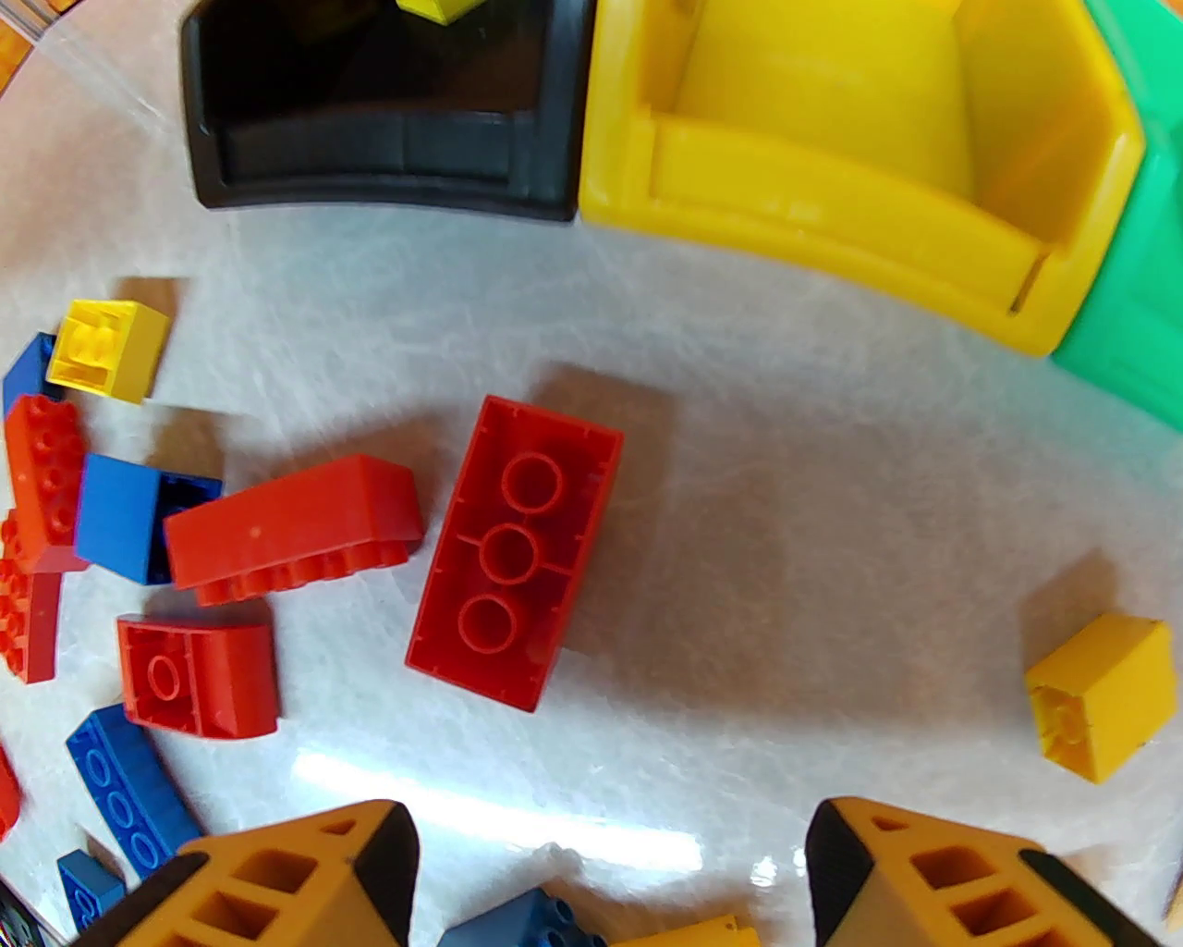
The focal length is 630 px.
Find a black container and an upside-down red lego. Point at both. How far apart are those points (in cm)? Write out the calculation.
Black container: at (388, 185), depth ≈ 13.0 cm
Upside-down red lego: at (513, 555), depth ≈ 13.9 cm
Gap in the image plane ≈ 9.5 cm
Depth gap = 13.9 - 13.0 = 0.9 cm
Total distance = sqrt(gap in the image plane^2 + depth gap^2) = sqrt(9.5^2 + 0.9^2) = 9.5 cm
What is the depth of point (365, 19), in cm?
15.9
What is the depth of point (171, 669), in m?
0.140
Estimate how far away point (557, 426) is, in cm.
13.3
